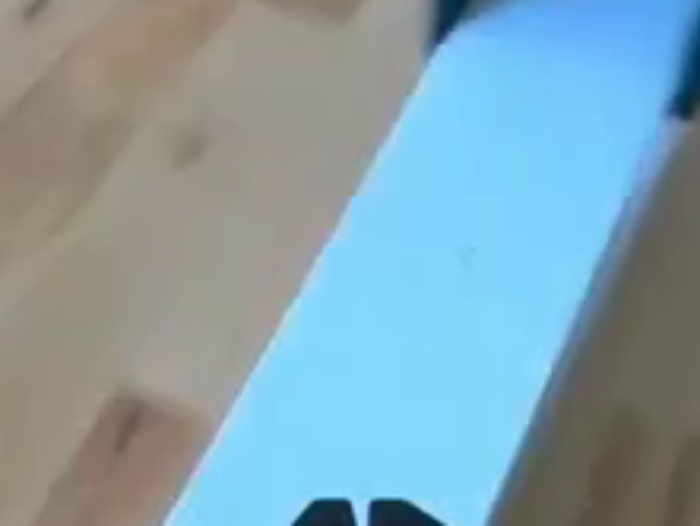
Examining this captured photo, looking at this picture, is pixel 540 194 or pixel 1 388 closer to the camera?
pixel 540 194

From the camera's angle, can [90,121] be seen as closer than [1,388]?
No

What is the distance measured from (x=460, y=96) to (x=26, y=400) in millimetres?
151

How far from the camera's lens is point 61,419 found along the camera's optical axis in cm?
28.3

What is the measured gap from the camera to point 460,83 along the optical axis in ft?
0.74

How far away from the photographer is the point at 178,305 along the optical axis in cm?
31.2

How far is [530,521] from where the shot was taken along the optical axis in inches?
10.82

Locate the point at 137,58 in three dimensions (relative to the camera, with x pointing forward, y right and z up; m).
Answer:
(0.383, -0.079, 0.075)

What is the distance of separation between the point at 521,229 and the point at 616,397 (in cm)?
11.7

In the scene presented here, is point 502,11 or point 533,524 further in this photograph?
point 533,524

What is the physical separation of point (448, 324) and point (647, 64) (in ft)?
0.24

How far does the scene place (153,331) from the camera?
305 millimetres

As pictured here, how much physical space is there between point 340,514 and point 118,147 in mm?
273

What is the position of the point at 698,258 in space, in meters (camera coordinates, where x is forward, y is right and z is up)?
(0.340, 0.110, 0.001)

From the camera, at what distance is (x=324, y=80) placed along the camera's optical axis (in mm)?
382

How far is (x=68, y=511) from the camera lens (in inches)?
10.42

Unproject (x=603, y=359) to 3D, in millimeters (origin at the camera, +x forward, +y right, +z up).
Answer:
(311, 75, -29)

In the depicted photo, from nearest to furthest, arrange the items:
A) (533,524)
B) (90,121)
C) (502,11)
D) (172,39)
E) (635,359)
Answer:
(502,11), (533,524), (635,359), (90,121), (172,39)

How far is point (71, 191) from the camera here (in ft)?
1.11

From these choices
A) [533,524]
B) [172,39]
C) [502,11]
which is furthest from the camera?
[172,39]

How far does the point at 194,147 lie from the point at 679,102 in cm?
18.0

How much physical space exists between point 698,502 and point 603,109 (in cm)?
12.4

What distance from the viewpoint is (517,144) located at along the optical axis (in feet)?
0.71
